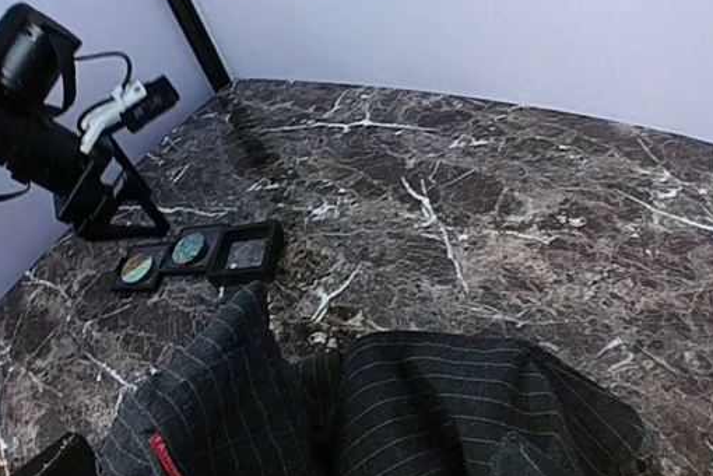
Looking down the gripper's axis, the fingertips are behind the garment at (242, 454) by 7.8cm.
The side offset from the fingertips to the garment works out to 2.4cm left.
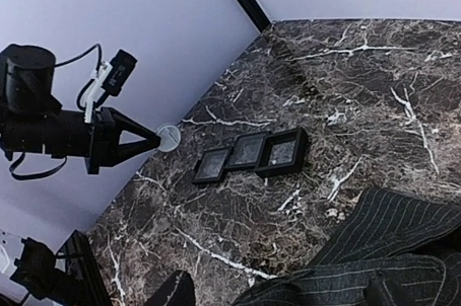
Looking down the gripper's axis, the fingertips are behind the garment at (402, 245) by 12.3cm.
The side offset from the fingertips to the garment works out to 9.7cm right.
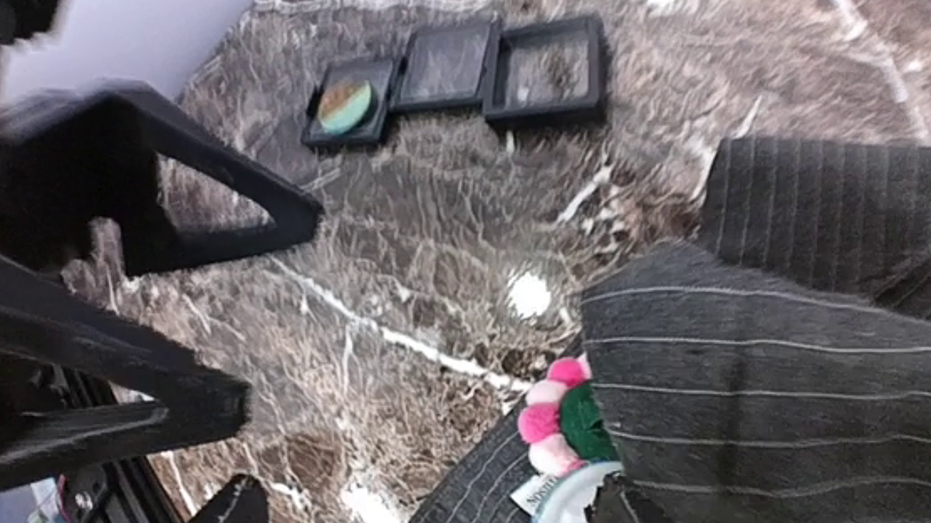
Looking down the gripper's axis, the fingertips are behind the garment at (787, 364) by 2.0cm.
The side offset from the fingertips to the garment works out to 7.7cm right.
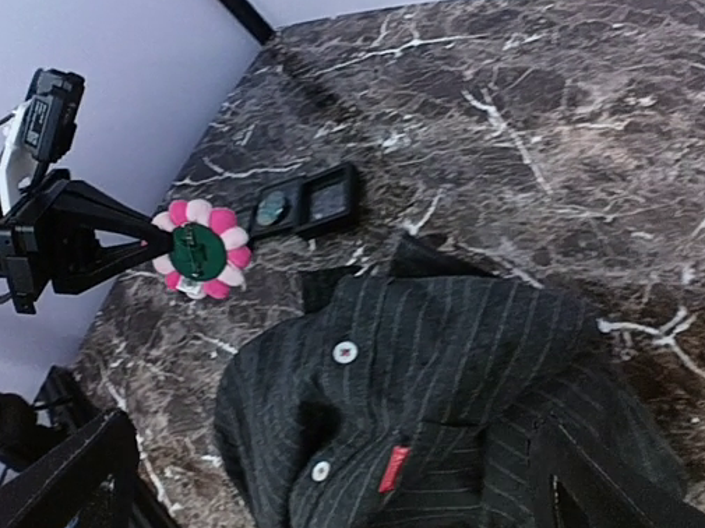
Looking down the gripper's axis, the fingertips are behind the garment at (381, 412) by 9.1cm.
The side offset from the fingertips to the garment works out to 2.3cm right.
